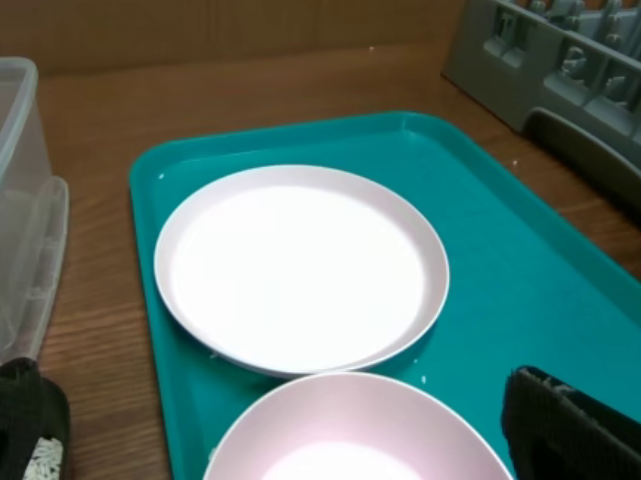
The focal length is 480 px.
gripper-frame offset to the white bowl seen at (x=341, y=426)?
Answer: To get to the white bowl seen at (x=341, y=426): 0.030 metres right, 0.107 metres down and 0.080 metres forward.
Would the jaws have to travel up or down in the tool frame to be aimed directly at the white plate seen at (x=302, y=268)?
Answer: In the tool frame, pointing straight at the white plate seen at (x=302, y=268) requires the gripper to move down.
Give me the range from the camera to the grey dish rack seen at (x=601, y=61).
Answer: Estimated at 0.397 metres.
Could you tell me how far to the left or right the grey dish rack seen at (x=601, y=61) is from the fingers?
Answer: 0.272 metres right.
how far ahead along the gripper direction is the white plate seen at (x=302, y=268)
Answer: Around 0.201 metres to go.
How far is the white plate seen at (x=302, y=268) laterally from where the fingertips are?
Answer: Looks like 0.018 metres right.
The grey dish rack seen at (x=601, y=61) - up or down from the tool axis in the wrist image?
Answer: The gripper should go up.
